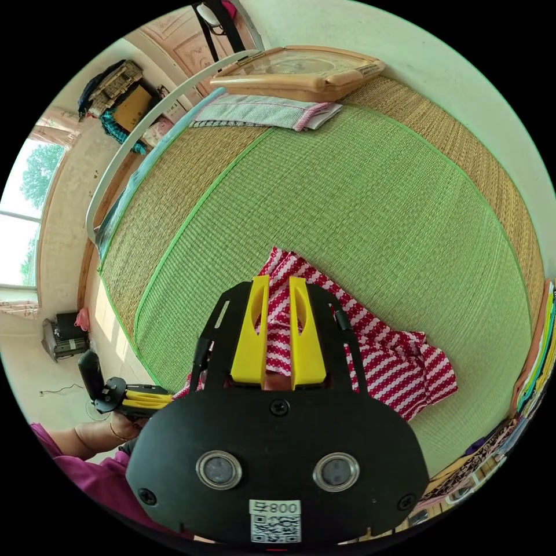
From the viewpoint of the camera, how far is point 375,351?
15.9cm

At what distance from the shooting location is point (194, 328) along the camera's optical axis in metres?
0.232

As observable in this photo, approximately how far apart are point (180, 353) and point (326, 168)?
0.377 metres

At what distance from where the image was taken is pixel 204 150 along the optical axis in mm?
248

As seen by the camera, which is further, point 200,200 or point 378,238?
point 200,200

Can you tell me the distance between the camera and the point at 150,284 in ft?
0.846

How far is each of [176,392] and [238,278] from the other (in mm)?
264

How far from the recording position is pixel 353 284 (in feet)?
0.615

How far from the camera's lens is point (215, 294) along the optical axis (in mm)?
226

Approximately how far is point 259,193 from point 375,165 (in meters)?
0.182

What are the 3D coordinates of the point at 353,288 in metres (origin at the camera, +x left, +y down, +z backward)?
(-0.088, 0.006, -0.187)

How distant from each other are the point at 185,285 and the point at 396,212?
0.334 meters

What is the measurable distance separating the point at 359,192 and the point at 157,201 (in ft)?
1.271

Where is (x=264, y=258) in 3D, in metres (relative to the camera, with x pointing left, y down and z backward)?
(0.022, -0.033, -0.213)

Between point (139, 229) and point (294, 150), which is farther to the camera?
point (139, 229)

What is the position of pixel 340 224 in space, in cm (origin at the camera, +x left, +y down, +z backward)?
(-7.7, -7.6, -19.3)

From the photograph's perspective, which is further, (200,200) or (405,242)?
(200,200)

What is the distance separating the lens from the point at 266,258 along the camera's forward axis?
0.212 m

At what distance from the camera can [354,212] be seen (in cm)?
19.0

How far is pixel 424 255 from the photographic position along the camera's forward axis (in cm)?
16.6

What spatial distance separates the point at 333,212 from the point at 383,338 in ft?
0.553
